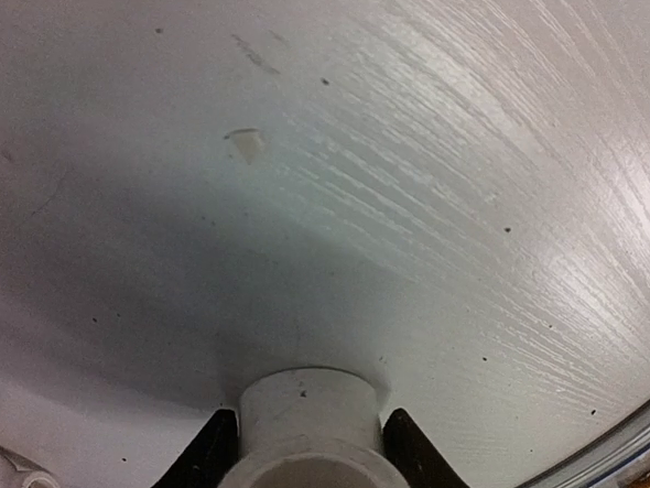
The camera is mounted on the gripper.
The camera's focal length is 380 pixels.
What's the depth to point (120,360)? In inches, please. 3.2
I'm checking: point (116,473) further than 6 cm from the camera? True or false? True
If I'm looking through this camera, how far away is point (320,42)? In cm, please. 4.6
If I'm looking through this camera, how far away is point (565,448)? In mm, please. 160
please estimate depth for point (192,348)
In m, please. 0.080
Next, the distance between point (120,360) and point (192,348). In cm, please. 2.2
